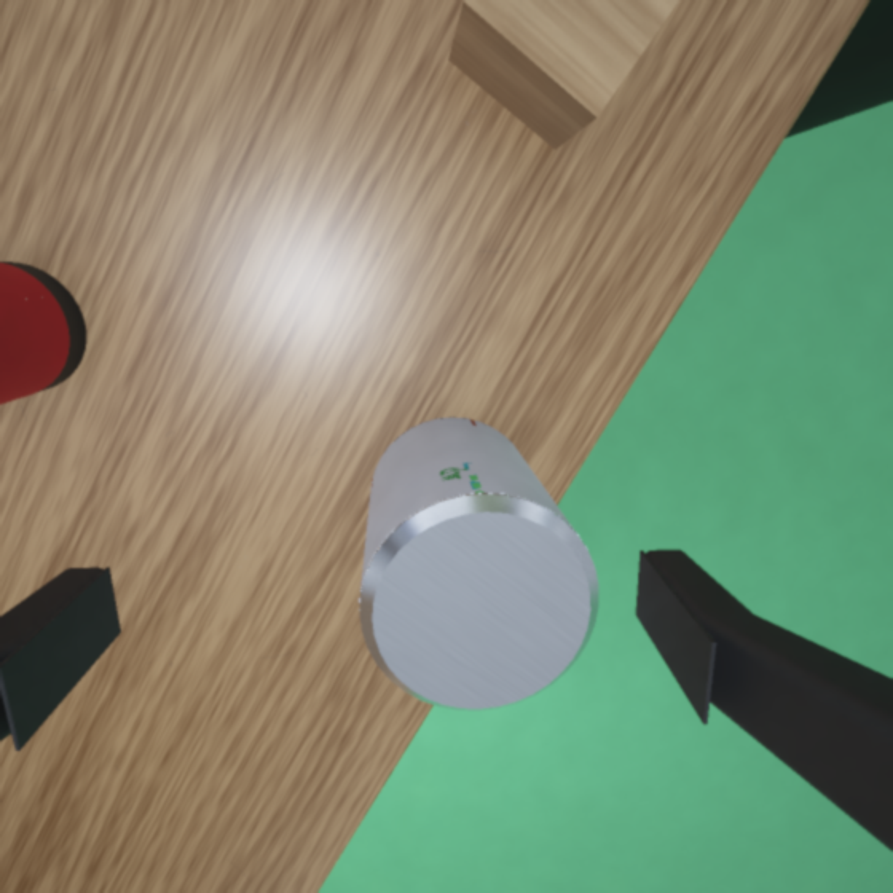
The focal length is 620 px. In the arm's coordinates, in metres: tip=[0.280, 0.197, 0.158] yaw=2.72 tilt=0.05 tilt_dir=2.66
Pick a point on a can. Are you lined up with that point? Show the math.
Can: at (471, 571)
Spot straight below the gripper: (387, 405)
Offset right in the picture ≈ 0.024 m
Offset up in the picture ≈ -0.027 m
Picture right, in the arm's axes = (cos(yaw), sin(yaw)) = (cos(2.72), sin(2.72)) = (-0.912, 0.409)
Picture up, in the arm's axes = (-sin(yaw), cos(yaw)) = (-0.409, -0.912)
Move = offset right × picture right + offset up × picture up = 0.024 × (-0.912, 0.409) + (-0.027) × (-0.409, -0.912) = (-0.011, 0.034) m
Target = tip + move = (0.280, 0.197) + (-0.011, 0.034) = (0.269, 0.231) m
Length of the move = √((-0.011)² + 0.034²) = 0.036 m
Lined up (within 0.02 m)? 0.036 ≥ 0.02, so no
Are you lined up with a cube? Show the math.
Cube: at (554, 55)
Spot straight below the gripper: (387, 405)
Offset right in the picture ≈ 0.059 m
Offset up in the picture ≈ 0.123 m
Picture right, in the arm's axes = (cos(yaw), sin(yaw)) = (cos(2.72), sin(2.72)) = (-0.912, 0.409)
Picture up, in the arm's axes = (-sin(yaw), cos(yaw)) = (-0.409, -0.912)
Move = offset right × picture right + offset up × picture up = 0.059 × (-0.912, 0.409) + 0.123 × (-0.409, -0.912) = (-0.104, -0.088) m
Target = tip + move = (0.280, 0.197) + (-0.104, -0.088) = (0.176, 0.109) m
Length of the move = √((-0.104)² + (-0.088)²) = 0.136 m
Lined up (within 0.02 m)? 0.136 ≥ 0.02, so no
